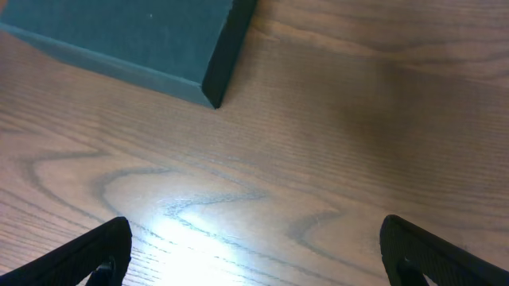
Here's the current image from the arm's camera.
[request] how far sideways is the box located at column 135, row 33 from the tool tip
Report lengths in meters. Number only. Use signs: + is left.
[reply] 0.105
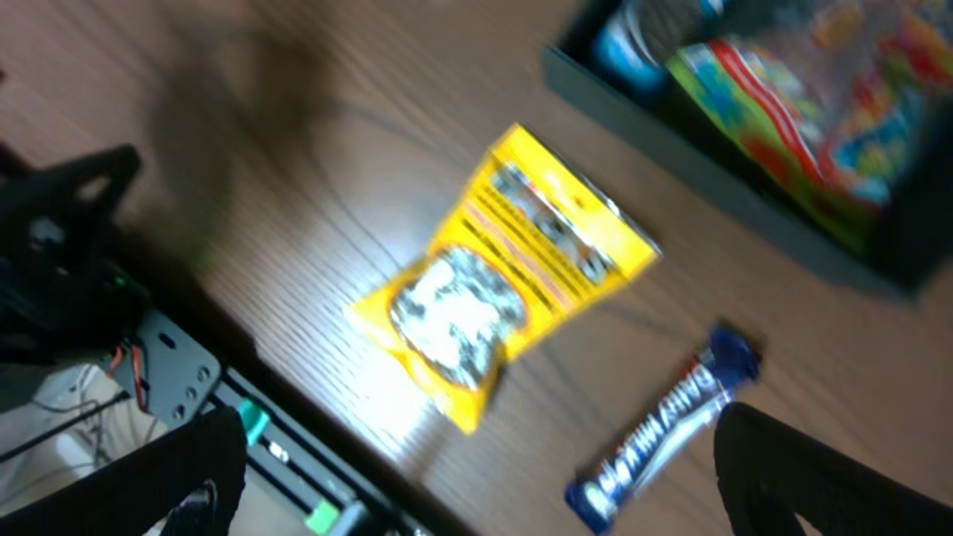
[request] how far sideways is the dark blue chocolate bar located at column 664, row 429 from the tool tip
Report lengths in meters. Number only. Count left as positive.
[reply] -0.113
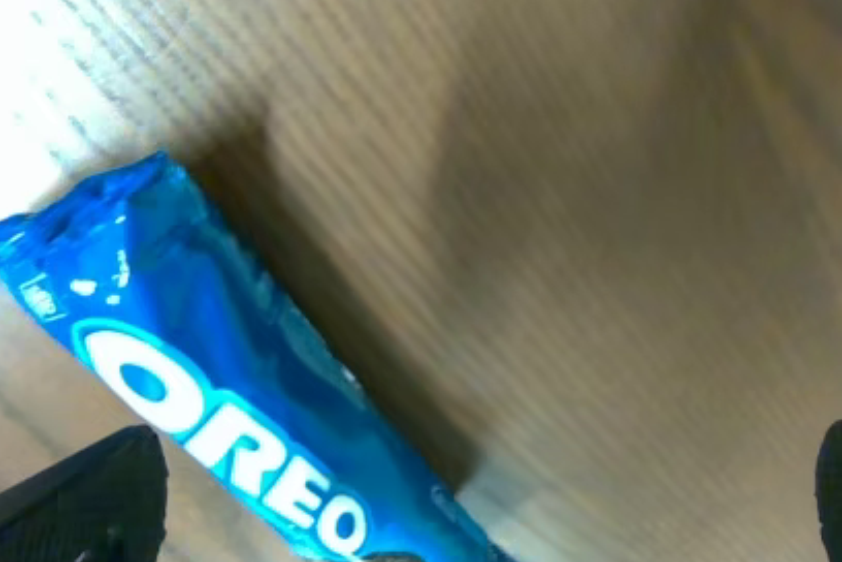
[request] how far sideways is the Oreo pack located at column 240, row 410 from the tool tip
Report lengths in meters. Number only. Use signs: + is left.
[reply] 0.056
